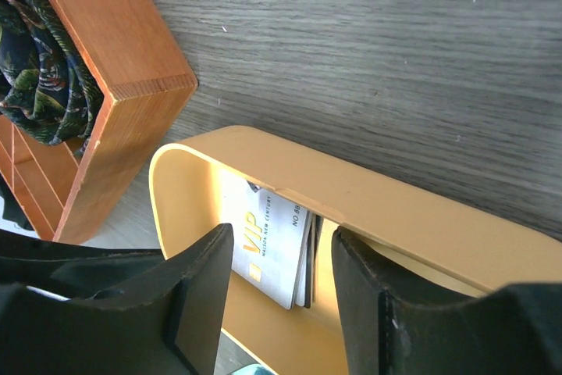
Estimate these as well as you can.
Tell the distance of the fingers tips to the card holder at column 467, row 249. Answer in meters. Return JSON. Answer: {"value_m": 0.078}
